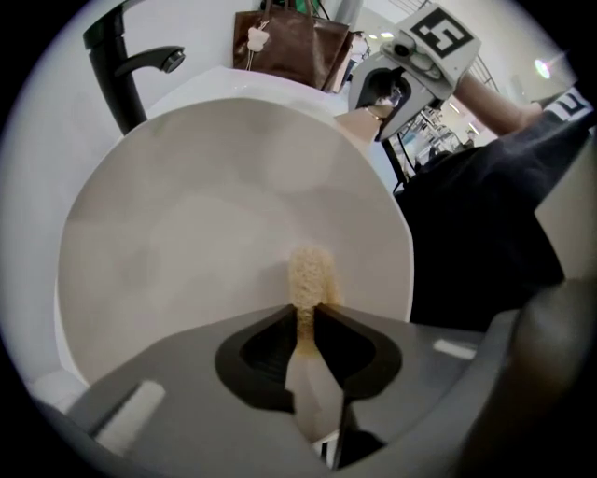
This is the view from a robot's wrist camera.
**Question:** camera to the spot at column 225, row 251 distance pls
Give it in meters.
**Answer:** roughly 0.154 meters

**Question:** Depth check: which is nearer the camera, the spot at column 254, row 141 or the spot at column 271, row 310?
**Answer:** the spot at column 271, row 310

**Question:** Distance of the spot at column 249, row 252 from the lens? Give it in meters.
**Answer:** roughly 0.164 meters

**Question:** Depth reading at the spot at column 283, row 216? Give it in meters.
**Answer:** roughly 0.182 meters

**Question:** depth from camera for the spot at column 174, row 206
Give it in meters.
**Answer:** roughly 0.137 meters

